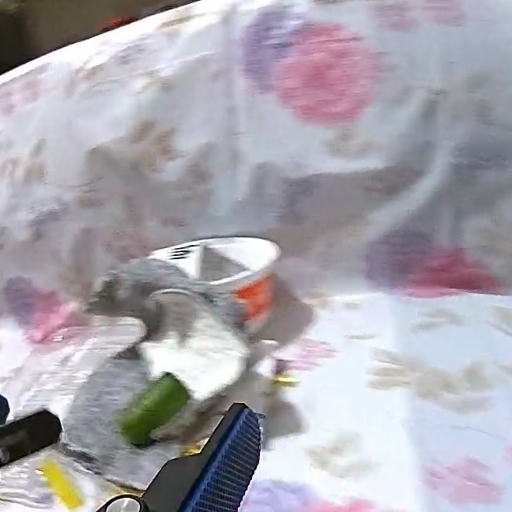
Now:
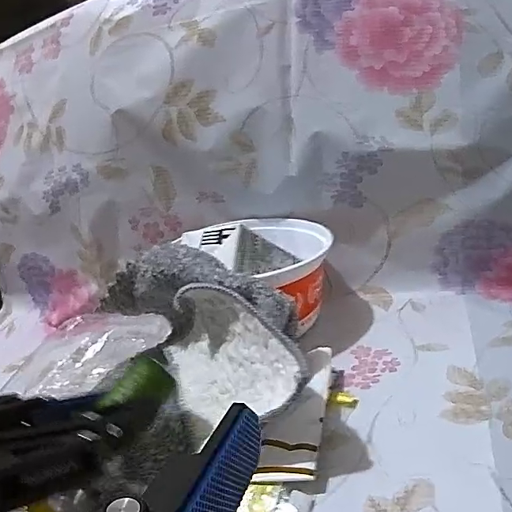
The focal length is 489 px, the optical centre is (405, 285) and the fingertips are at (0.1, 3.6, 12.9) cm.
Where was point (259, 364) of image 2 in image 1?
[217, 353]
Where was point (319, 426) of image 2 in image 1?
[265, 399]
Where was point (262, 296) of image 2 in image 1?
[220, 299]
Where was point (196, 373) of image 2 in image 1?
[166, 364]
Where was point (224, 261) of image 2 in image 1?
[188, 272]
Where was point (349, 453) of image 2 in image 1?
[291, 419]
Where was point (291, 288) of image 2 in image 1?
[244, 293]
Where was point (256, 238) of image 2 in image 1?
[213, 253]
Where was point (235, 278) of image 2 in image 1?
[198, 285]
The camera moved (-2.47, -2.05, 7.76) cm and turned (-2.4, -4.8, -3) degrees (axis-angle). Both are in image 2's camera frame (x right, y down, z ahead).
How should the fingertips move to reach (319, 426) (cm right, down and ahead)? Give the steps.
Match in image 1: (265, 399)
Lens distortion: small
Without the rotation = (265, 399) rotated by (2.4, 4.8, 3) degrees = (304, 369)
Disparity in y = 369 - 426 = -57 px
Pixels from centre = 369 - 285 = 84 px
Depth = (focal length × move down - pixels from centre × move ahead) / disparity = (489 × (-2.05) - 84 × 7.76) / (-57) = (-1002.45 - 651.84) / (-57) = -1654.29 / (-57) = 29.0 cm
Right of the camera ≈ -5.3 cm
Down from the camera ≈ 8.6 cm
From the fingertips = (right, down, depth) - fingertips = (-5.3, 8.6, 29.0) - (0.1, 3.6, 12.9) = (-5.4, 5.0, 16.1) cm
Between the fingers? no
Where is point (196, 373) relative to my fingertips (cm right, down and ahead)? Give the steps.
Match in image 1: (166, 364)
Lens distortion: large, but it has little effect on this depth
Without the rotation = (166, 364) rotated by (2.4, 4.8, 3) degrees = (213, 330)
Disparity in y = 330 - 373 = -43 px
Pixels from centre = 330 - 285 = 45 px
Depth = (focal length × move down - pixels from centre × move ahead) / disparity = (489 × (-2.05) - 45 × 7.76) / (-43) = (-1002.45 - 349.2) / (-43) = -1351.65 / (-43) = 31.4 cm
Right of the camera ≈ -14.6 cm
Down from the camera ≈ 6.1 cm
From the fingertips = (right, down, depth) - fingertips = (-14.6, 6.1, 31.4) - (0.1, 3.6, 12.9) = (-14.7, 2.5, 18.5) cm
Between the fingers? no
